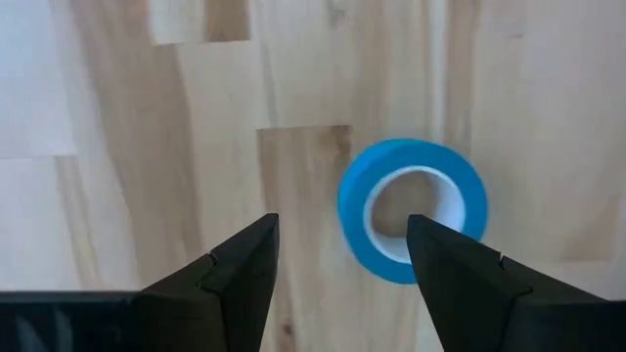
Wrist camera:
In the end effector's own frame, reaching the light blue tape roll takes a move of 0.9 inches to the right, 0.7 inches up and 1.2 inches forward.
